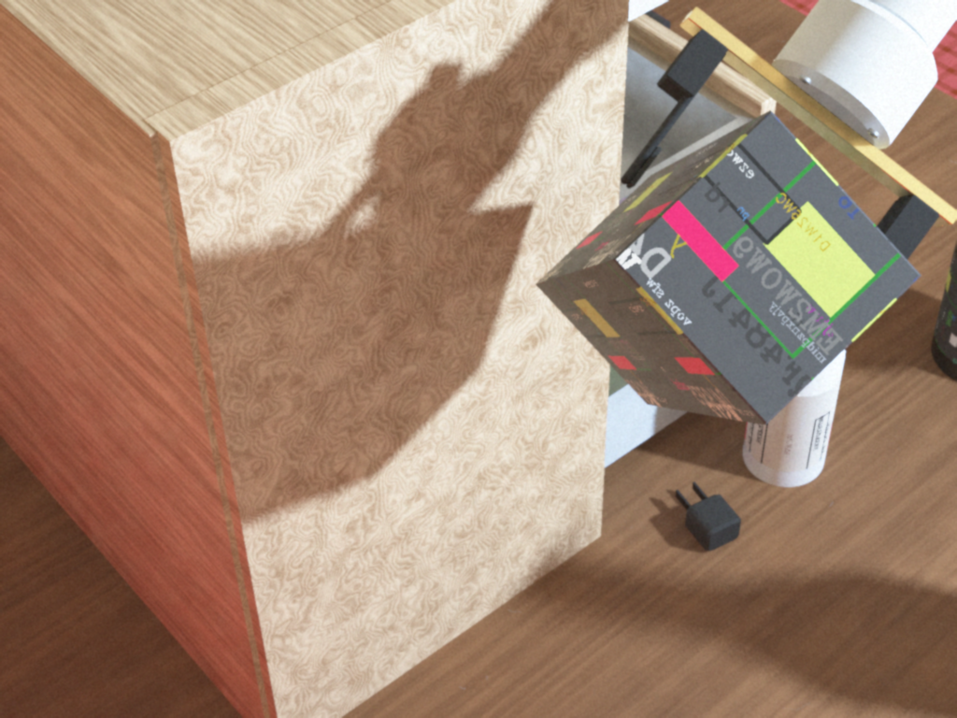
The distance from the camera to the box at column 730, row 277 is 58 cm.
The surface at column 614, row 380 sits 113 cm from the camera.
Of the surface at column 177, row 17 and the surface at column 752, row 111, the shallower in depth is the surface at column 177, row 17.
The straight-line distance between the plug at column 710, row 519 and the surface at column 752, row 111 is 25 cm.
